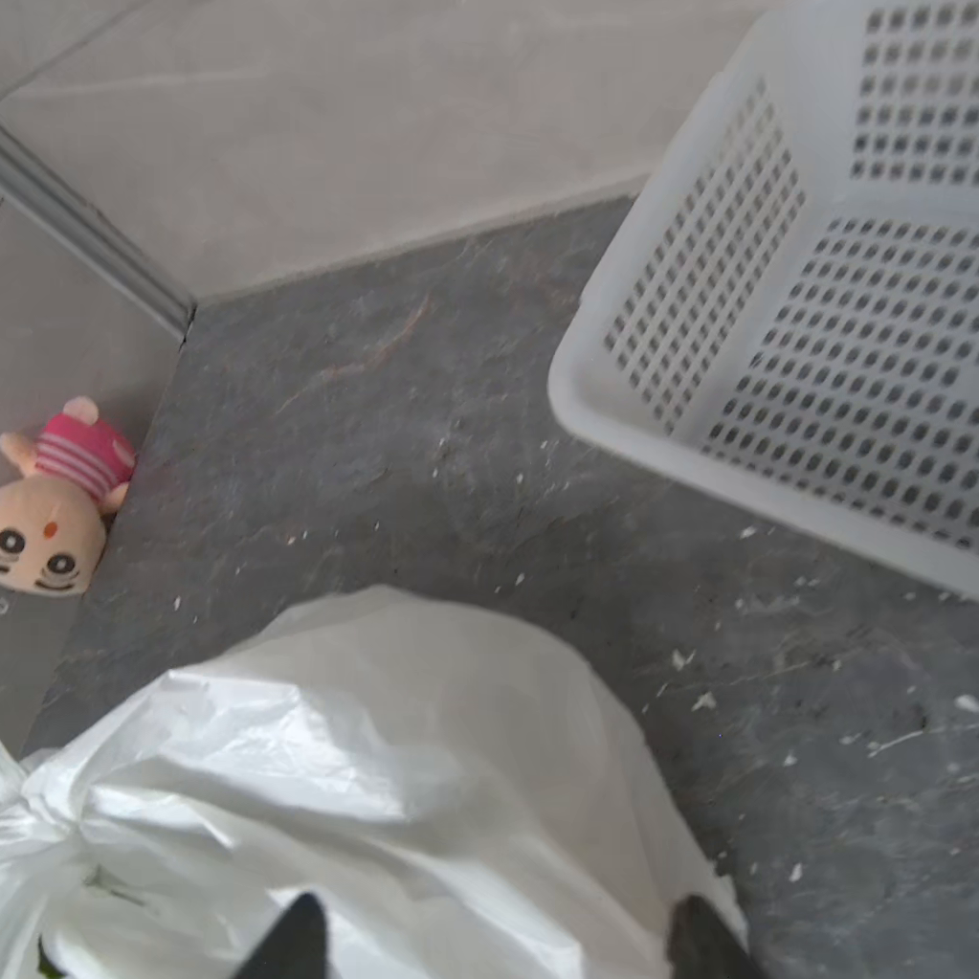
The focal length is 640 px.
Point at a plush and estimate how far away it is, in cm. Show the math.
Location: (33, 527)
Endpoints: (4, 585), (81, 397)
Span in the image = sqrt((81 - 4)^2 + (585 - 397)^2) = 203 px
True span: about 18.6 cm
Depth = focal length * true span / span in the image = 640 * 18.6 / 203 = 58.6 cm
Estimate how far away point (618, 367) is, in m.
0.327
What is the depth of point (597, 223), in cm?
48.2
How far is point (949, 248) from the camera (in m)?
0.342
